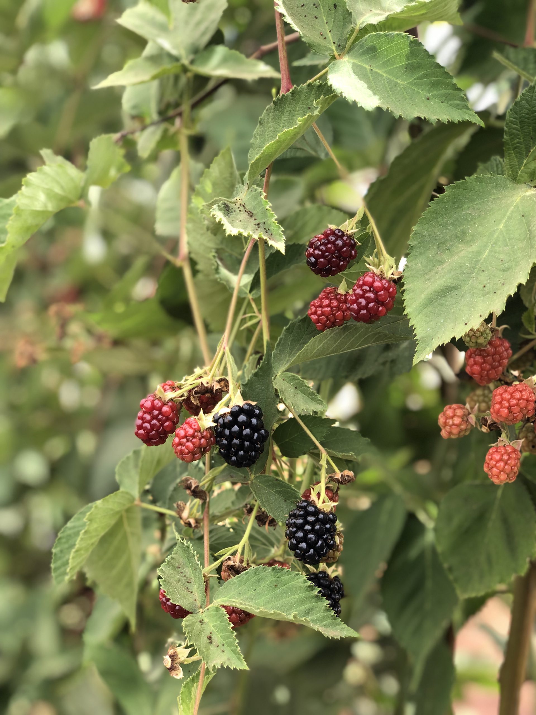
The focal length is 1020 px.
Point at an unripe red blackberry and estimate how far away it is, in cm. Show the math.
Pixel: (371, 297)
Edge pixels: (356, 319), (385, 278)
Span in pixels = √((385 - 356)² + (319 - 278)²) = 50 px
Actual span ≈ 1.9 cm
Depth = focal length × actual span / span in pixels = 1020 × 1.9 / 50 = 38.8 cm
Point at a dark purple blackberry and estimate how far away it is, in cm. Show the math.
Pixel: (241, 434)
Edge pixels: (240, 466), (241, 405)
Span in pixels = √((241 - 240)² + (466 - 405)²) = 61 px
Actual span ≈ 2.2 cm
Depth = focal length × actual span / span in pixels = 1020 × 2.2 / 61 = 36.8 cm
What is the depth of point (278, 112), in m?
0.38
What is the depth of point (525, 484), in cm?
47.3
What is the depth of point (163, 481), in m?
0.50
